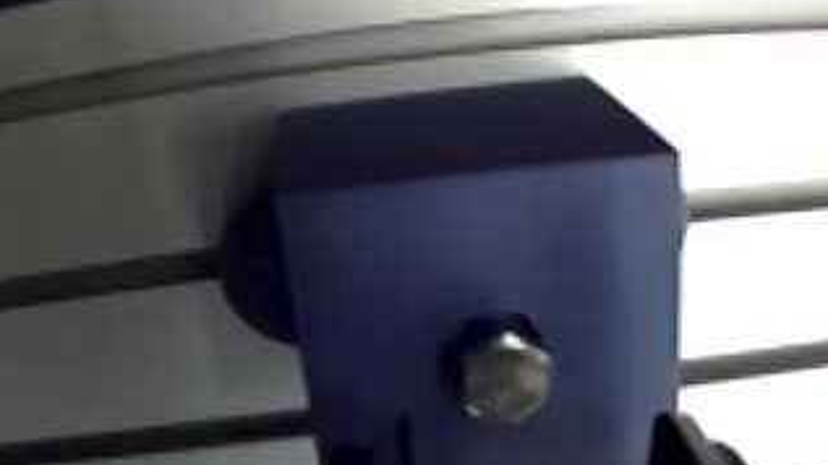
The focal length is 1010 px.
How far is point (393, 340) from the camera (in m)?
0.19
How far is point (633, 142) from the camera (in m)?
0.18
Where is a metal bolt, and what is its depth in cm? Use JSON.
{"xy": [500, 356], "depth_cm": 18.4}
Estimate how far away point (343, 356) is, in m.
0.19
